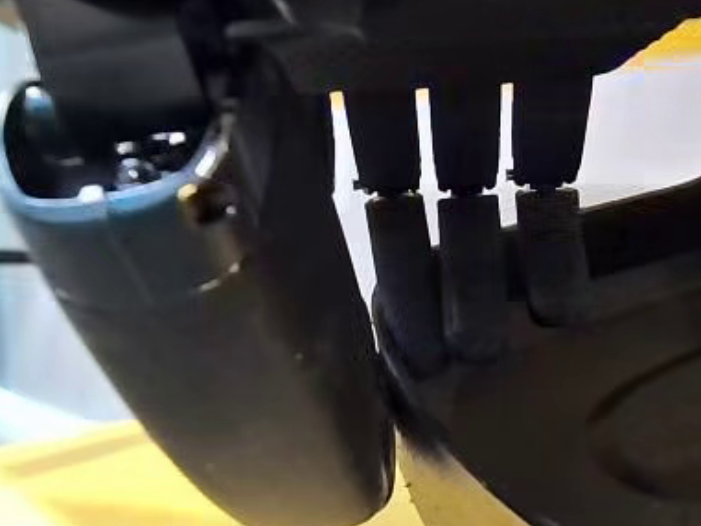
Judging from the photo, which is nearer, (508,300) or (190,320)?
(190,320)

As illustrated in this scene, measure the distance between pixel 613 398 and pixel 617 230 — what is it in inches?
2.88

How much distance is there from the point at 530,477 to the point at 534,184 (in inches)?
2.32

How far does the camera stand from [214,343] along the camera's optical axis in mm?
64

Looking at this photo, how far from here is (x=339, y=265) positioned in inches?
2.93

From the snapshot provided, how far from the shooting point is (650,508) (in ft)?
0.25

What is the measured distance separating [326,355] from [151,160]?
0.03 m

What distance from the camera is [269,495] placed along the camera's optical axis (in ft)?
0.28

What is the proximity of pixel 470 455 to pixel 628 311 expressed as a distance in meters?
0.08

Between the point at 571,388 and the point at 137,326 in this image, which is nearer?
the point at 137,326

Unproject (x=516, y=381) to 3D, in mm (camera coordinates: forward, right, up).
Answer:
(105, 32, -23)

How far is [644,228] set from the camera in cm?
16.4

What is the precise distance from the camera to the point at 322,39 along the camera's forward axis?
2.45 inches

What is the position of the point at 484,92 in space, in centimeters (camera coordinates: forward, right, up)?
(10.0, 2.4, 3.1)

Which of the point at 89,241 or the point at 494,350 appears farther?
the point at 494,350

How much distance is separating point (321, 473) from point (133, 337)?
0.04 m

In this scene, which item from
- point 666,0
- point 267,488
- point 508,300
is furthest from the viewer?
point 508,300

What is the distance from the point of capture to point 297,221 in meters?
0.06

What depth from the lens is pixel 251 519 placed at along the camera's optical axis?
0.09 m

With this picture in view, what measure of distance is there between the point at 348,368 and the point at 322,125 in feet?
0.11

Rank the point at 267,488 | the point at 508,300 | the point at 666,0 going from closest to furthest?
the point at 666,0, the point at 267,488, the point at 508,300

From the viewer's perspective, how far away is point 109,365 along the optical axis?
67 millimetres

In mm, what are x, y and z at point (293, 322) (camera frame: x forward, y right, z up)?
(65, -6, -7)
